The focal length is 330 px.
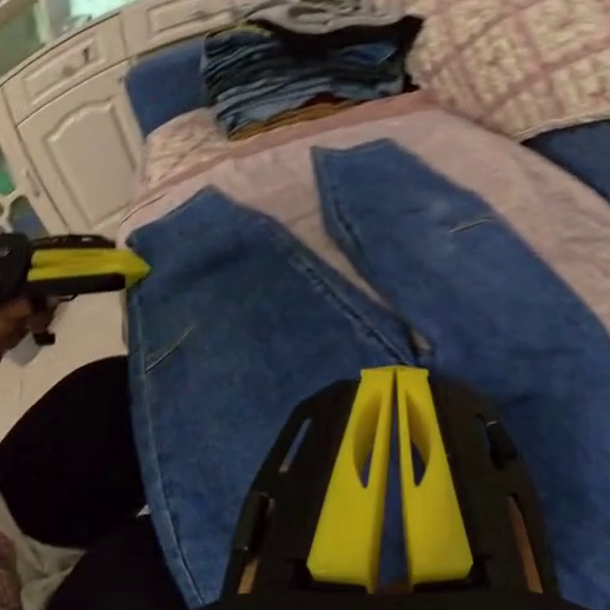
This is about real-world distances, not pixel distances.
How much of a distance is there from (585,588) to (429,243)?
0.546 meters

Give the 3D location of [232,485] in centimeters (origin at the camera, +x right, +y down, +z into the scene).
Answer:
(-9.8, 20.6, 36.1)

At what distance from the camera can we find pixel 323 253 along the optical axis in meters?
0.607

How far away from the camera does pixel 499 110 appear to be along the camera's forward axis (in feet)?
2.548

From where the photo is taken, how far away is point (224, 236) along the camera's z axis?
65.9 centimetres

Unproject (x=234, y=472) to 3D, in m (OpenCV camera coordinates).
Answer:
(-0.095, 0.194, 0.372)

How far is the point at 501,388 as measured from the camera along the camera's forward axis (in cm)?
33.8

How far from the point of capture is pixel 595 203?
578 mm

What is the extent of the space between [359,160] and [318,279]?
407mm

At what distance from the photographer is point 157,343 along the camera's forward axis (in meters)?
0.530

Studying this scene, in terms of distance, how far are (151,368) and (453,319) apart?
1.501 ft

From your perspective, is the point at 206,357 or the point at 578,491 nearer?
the point at 578,491

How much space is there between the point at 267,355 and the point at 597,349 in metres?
0.480

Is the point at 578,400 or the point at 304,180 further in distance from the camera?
the point at 304,180

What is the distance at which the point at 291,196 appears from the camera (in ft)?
2.503

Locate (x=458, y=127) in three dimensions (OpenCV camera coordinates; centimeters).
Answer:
(41.7, -56.2, 87.9)

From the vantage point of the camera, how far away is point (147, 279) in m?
0.631

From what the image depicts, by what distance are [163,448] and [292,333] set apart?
9.39 inches

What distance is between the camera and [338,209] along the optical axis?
0.652 metres

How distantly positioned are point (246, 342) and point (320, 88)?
3.289 feet

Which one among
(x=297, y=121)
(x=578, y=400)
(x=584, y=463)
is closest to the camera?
(x=584, y=463)

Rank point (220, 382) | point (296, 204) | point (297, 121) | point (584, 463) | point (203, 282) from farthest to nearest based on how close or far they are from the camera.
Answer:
point (297, 121) → point (296, 204) → point (203, 282) → point (220, 382) → point (584, 463)

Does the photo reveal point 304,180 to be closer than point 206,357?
No
